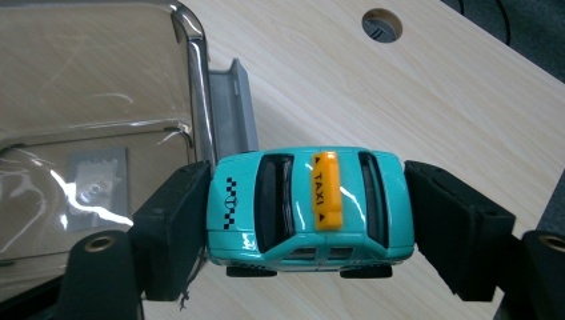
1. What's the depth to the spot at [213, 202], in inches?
3.1 inches
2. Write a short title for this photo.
Gripper Holding a Toy Taxi
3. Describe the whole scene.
A black gripper holds a turquoise toy taxi with an orange roof sign between its two fingers. Below is a light wood-grain table with a round hole in it, and a clear plastic container sits on the left. A bit of dark floor shows past the table's edge.
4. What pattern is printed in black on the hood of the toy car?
Checkered
